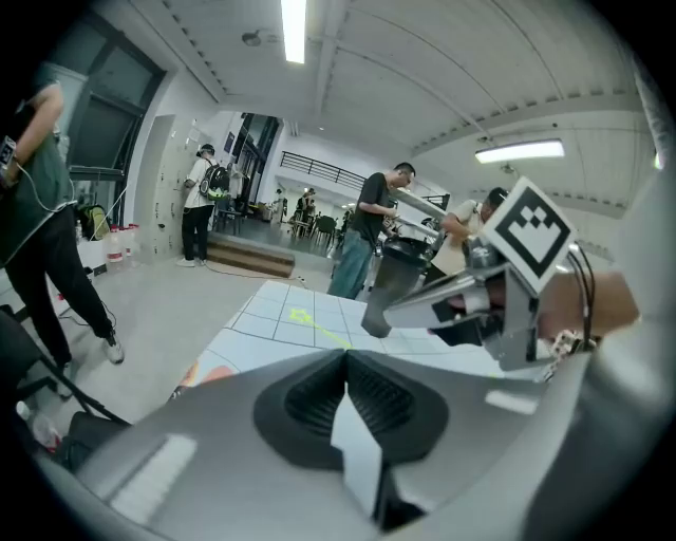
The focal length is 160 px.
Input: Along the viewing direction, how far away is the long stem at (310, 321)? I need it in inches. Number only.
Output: 12.3
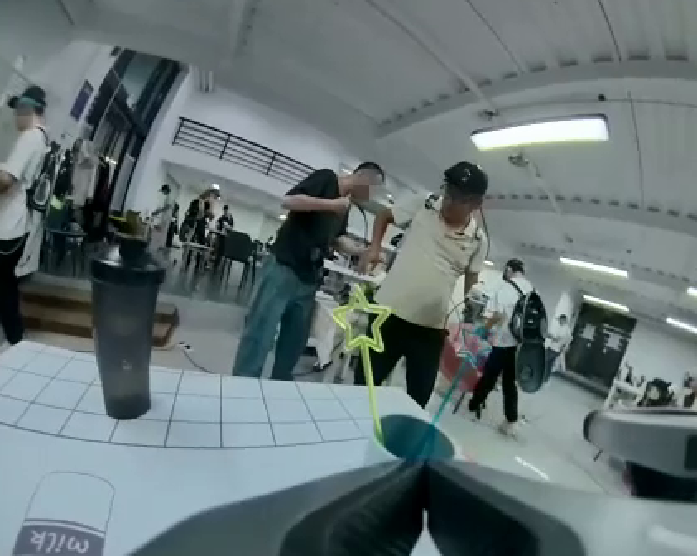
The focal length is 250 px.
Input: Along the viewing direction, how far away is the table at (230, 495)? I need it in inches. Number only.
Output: 8.0
